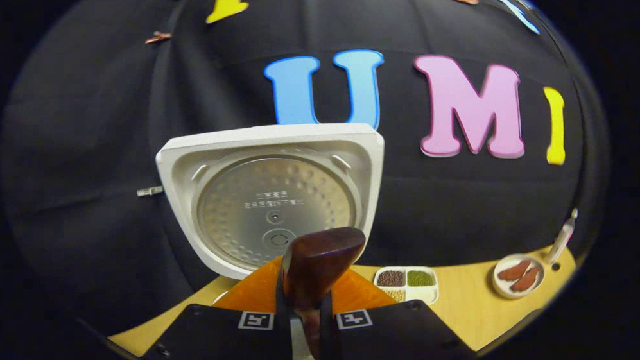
Of the spoon at (x=316, y=264) and pixel (x=288, y=94), the one in front from the camera's view is the spoon at (x=316, y=264).
Of pixel (x=334, y=296) and pixel (x=421, y=223), the one in front from the camera's view is pixel (x=334, y=296).
Of pixel (x=416, y=49) and pixel (x=186, y=89), the one in front from the camera's view is pixel (x=416, y=49).
Pixel (x=171, y=296) has a depth from the camera of fifty-six centimetres.
